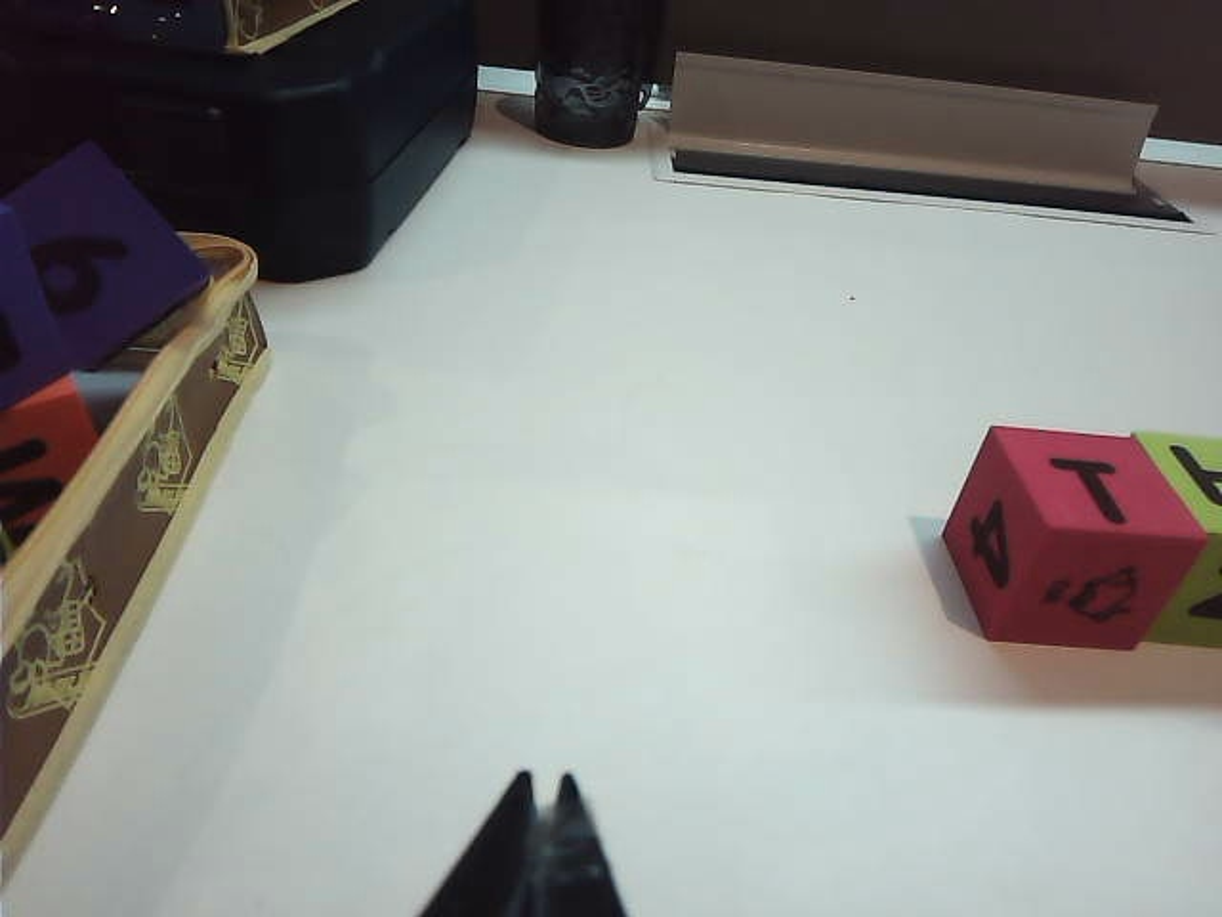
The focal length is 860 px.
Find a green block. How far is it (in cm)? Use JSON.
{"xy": [1190, 459], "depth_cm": 28.7}
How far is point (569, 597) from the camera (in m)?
0.278
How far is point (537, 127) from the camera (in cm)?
63.4
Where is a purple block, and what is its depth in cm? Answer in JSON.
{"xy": [111, 262], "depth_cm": 27.1}
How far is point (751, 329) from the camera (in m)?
0.430
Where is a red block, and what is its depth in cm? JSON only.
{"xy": [1072, 535], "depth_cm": 25.4}
